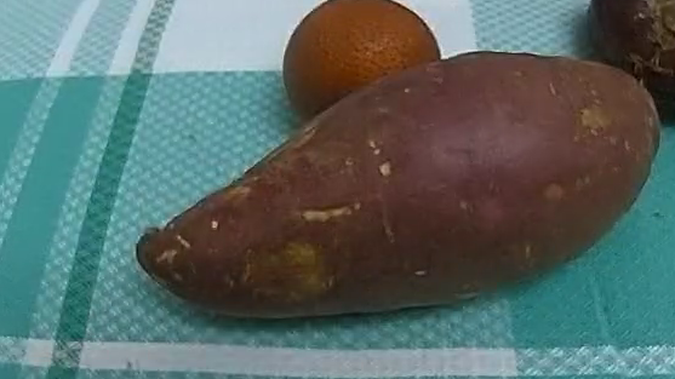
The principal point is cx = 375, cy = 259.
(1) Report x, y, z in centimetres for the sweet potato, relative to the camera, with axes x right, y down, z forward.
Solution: (1.3, -1.1, 11.1)
